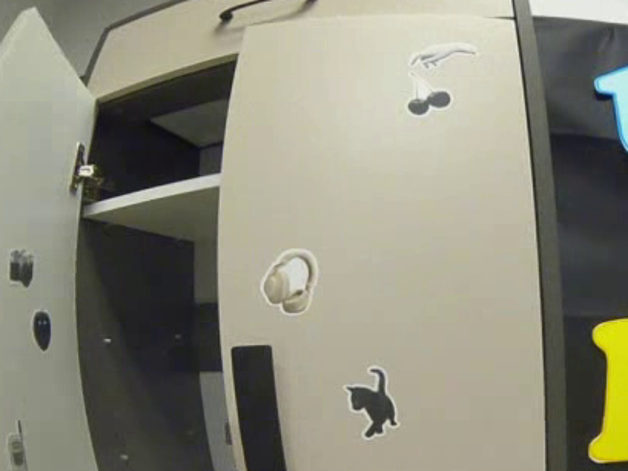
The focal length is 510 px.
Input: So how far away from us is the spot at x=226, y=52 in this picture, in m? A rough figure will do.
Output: Roughly 0.51 meters.
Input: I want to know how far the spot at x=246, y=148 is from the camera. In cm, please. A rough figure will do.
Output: Roughly 44 centimeters.
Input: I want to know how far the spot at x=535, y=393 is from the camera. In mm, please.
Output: Roughly 346 millimeters.
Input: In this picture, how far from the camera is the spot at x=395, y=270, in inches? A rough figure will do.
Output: Roughly 15 inches.
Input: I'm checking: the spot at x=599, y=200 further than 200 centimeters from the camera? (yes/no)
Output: No.
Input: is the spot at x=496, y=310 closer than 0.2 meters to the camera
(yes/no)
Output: No.
